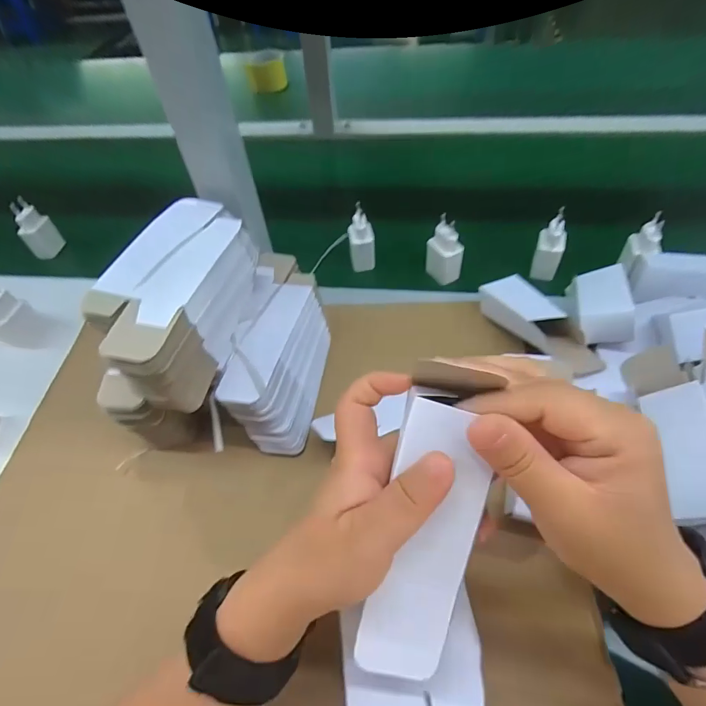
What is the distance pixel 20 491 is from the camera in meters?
0.413

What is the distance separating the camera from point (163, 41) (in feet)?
1.029

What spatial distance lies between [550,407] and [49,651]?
555mm

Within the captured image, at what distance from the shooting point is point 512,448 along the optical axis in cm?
17.3

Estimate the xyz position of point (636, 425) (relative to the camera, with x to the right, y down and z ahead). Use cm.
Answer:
(11.0, 2.8, 16.8)

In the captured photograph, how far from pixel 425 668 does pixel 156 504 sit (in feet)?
1.598

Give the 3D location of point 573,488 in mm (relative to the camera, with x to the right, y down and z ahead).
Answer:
(88, 54, 173)

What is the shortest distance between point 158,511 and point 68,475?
0.478ft

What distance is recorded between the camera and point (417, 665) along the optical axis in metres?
0.206

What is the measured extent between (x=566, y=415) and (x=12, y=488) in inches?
18.65

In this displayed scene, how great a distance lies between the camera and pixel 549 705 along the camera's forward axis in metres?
0.262

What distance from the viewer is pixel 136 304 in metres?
0.294

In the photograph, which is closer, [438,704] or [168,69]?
[438,704]

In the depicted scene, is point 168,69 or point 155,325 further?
point 168,69

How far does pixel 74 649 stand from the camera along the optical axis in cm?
46.8

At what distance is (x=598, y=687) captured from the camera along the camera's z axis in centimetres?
26.0

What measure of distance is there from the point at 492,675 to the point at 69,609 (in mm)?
448

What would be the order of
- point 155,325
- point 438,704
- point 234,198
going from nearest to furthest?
point 438,704 → point 155,325 → point 234,198

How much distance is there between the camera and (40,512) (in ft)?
1.440

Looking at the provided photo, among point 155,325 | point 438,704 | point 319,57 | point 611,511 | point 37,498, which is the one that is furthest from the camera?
point 319,57

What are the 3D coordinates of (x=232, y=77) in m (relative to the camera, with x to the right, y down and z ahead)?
(-0.337, -0.767, 1.206)

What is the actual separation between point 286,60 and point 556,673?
3.535 ft

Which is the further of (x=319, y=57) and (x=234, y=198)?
(x=319, y=57)
